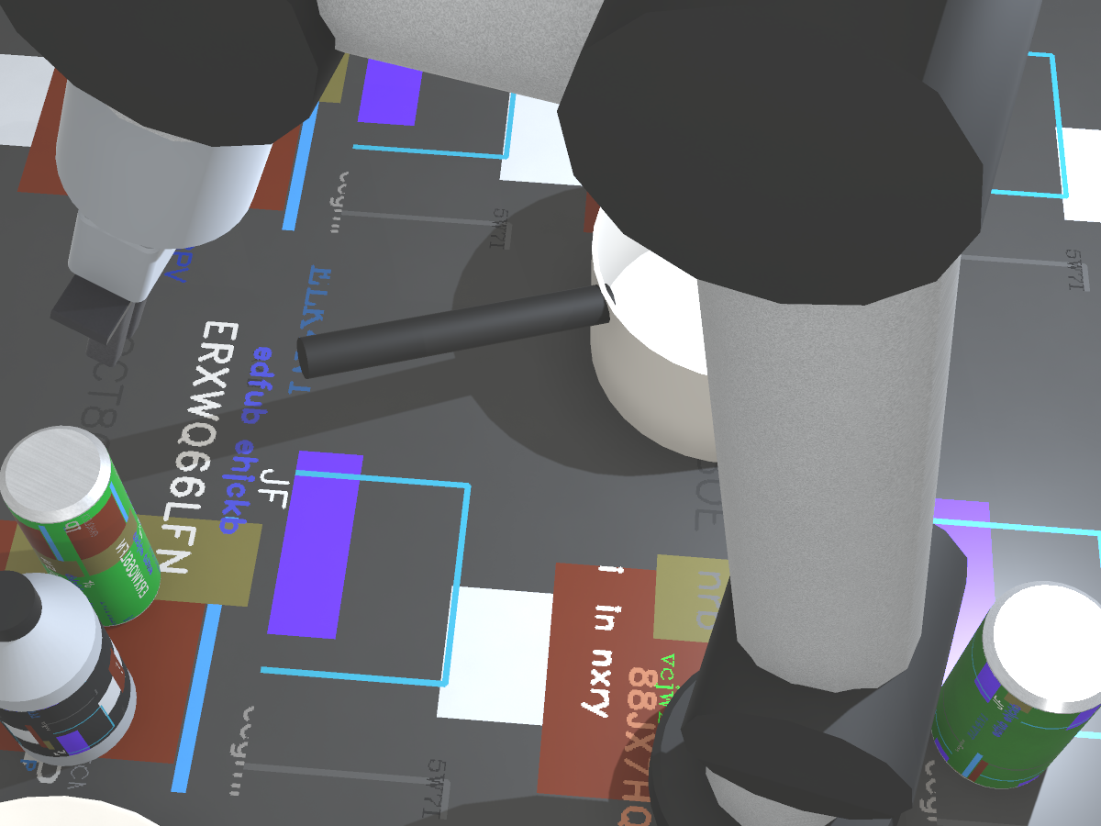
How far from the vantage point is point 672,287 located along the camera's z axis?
0.999m

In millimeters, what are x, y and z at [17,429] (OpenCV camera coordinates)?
(-308, 10, 947)

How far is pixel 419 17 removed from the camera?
40.2cm

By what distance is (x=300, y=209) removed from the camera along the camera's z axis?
103.0 centimetres

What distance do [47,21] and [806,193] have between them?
0.217 m

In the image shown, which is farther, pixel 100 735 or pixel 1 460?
pixel 1 460

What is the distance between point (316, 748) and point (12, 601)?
0.615 ft

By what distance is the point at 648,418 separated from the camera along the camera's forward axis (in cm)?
93.3

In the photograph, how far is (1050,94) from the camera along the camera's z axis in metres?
1.087

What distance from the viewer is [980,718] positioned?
0.791 meters

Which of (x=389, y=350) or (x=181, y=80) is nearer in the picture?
(x=181, y=80)

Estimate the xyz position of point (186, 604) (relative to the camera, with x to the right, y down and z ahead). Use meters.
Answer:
(-0.199, 0.105, 0.894)

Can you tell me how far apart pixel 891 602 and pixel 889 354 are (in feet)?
0.524

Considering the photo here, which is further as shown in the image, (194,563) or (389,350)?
(194,563)

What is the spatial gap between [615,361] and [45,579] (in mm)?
327

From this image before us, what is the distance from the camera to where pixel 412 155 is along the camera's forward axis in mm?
1053

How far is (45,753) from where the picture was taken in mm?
832
